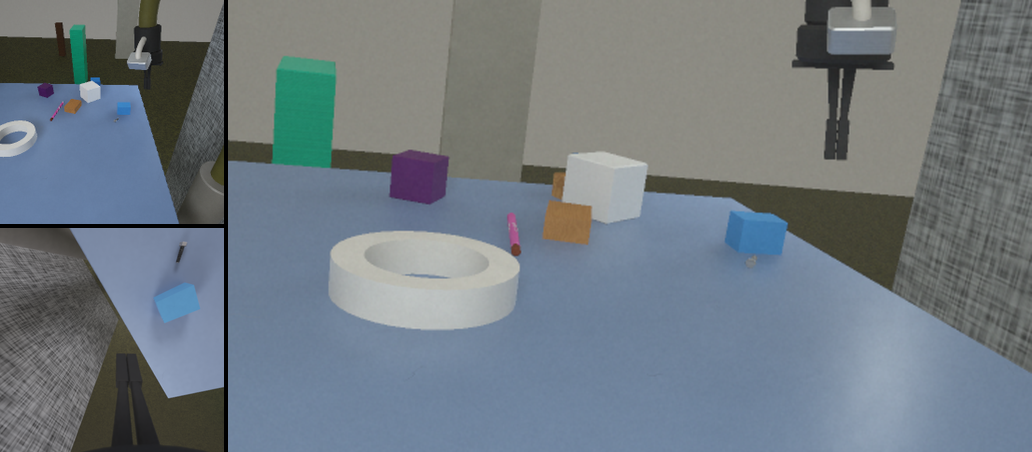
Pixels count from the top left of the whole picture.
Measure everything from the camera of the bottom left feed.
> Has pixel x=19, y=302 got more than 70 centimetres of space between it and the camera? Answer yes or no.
No
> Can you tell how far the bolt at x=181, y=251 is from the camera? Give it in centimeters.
13.7 centimetres
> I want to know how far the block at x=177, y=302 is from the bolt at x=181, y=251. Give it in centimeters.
5.9 centimetres
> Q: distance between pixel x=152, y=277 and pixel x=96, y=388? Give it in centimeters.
166.5 centimetres
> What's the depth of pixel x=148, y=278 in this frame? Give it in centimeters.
16.3 centimetres
